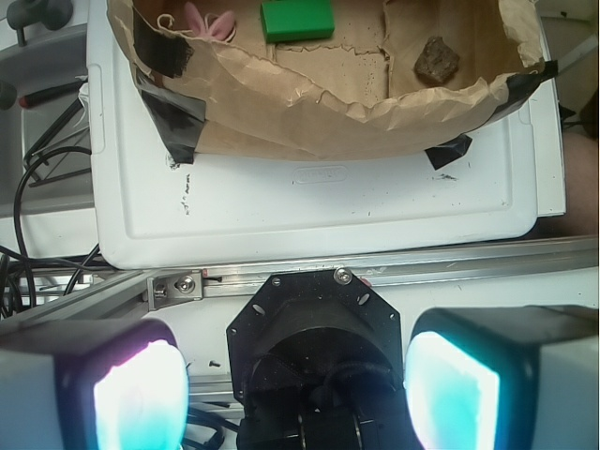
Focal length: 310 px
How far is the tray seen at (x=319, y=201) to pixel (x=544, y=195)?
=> About 0.219 metres
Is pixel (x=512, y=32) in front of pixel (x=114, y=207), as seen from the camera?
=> Yep
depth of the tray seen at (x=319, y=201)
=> About 0.272 metres
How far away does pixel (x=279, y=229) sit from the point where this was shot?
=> About 0.271 metres
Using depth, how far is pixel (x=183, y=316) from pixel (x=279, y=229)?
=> About 0.115 metres
